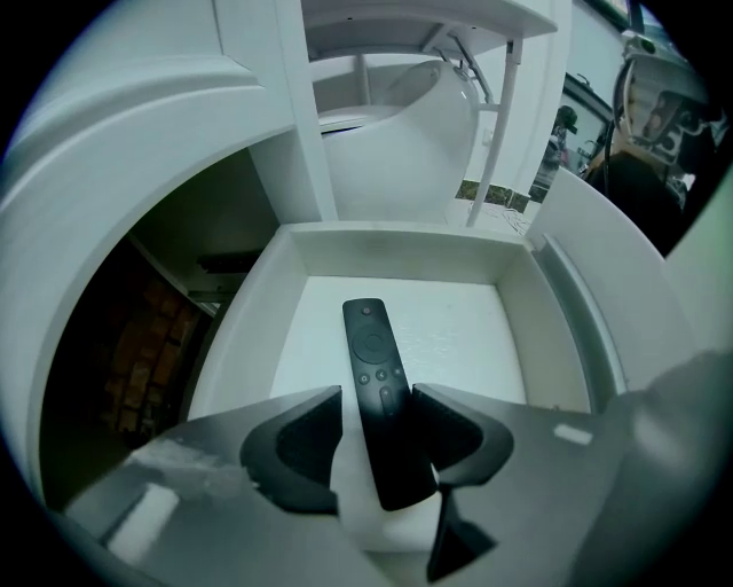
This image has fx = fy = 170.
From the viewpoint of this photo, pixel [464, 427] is 5.7 cm away.
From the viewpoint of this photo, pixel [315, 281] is 17.7 cm away.
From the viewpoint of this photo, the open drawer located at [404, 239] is 13.7 cm away.
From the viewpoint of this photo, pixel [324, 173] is 15.6 cm away.
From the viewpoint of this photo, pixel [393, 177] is 38.7 cm away.
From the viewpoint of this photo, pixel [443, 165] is 39.4 cm away.
